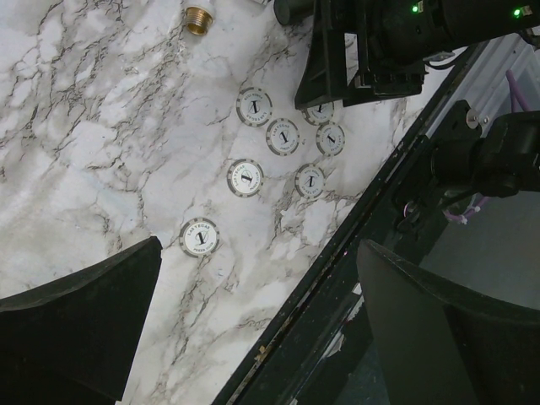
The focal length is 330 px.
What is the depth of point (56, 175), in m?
0.271
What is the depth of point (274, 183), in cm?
36.2
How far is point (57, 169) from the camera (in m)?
0.271
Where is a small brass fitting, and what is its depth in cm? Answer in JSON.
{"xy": [199, 20], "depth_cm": 28.9}
